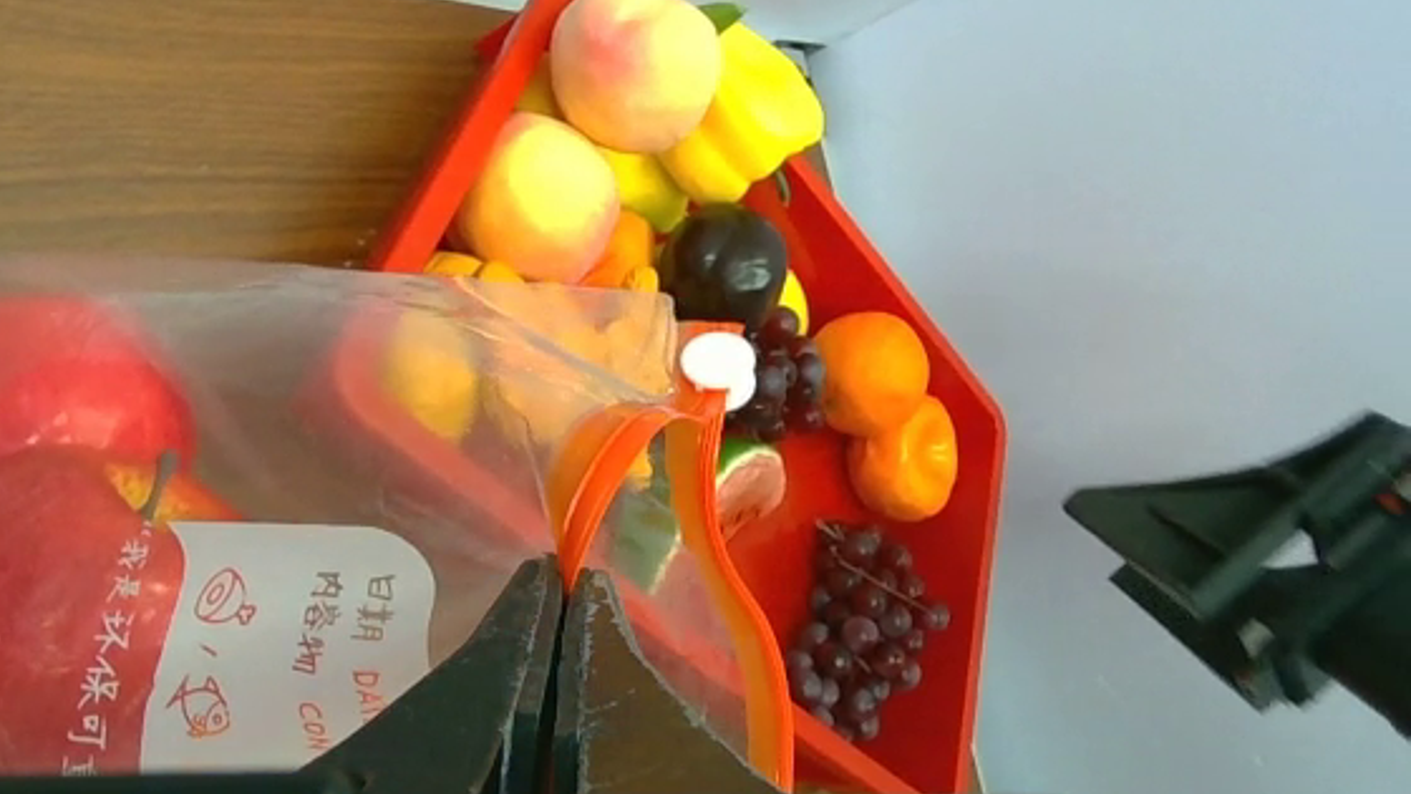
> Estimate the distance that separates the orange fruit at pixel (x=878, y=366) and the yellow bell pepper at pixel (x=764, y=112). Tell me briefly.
The distance is about 18.3 cm.
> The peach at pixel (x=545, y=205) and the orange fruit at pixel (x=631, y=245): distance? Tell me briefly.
~7.3 cm
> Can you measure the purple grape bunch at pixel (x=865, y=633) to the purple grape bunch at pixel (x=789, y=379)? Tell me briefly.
Straight line: 15.3 cm.
